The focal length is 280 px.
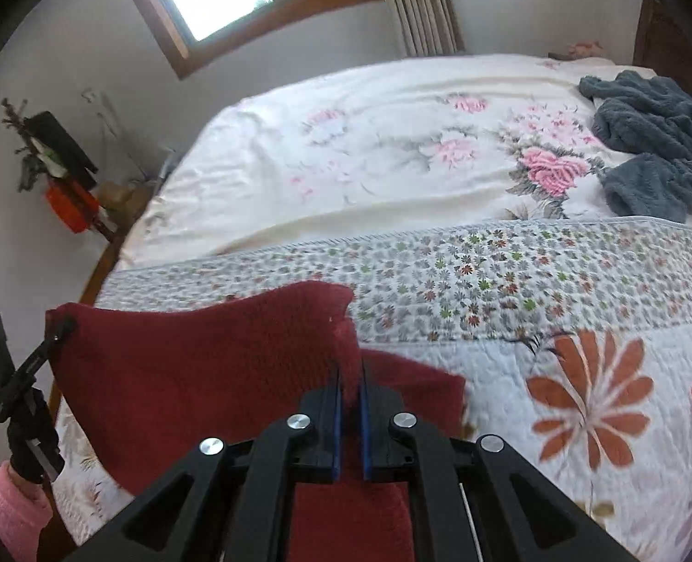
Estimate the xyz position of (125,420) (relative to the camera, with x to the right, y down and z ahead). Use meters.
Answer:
(-0.159, 0.098, 0.137)

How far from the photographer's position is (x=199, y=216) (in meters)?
0.62

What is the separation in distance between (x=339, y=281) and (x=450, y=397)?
207 millimetres

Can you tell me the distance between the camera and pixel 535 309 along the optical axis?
9.92 inches

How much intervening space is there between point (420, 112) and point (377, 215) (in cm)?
35.5

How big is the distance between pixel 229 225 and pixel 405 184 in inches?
14.20

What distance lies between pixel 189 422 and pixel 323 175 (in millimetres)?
494

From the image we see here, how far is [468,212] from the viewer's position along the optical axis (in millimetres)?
365

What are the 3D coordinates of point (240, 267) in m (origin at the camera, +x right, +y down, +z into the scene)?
(-0.179, -0.024, 0.456)

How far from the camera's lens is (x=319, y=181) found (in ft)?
1.71

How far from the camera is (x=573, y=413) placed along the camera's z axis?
18.0cm

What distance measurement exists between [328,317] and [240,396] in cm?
6.5

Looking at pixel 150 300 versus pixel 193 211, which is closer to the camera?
pixel 150 300

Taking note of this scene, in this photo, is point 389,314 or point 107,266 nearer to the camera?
point 389,314

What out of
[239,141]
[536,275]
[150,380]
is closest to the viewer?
[150,380]

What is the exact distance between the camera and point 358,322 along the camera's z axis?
33.4 centimetres

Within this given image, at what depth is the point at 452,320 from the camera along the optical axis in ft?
0.97

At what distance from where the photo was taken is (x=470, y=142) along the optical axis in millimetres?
451

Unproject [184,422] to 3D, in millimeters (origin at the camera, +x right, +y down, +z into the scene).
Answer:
(-98, 83, 134)

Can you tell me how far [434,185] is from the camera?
0.42 meters

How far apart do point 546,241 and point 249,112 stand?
3.423 ft

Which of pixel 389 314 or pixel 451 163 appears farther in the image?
pixel 451 163

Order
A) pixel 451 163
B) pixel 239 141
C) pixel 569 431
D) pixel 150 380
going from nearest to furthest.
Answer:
pixel 150 380, pixel 569 431, pixel 451 163, pixel 239 141
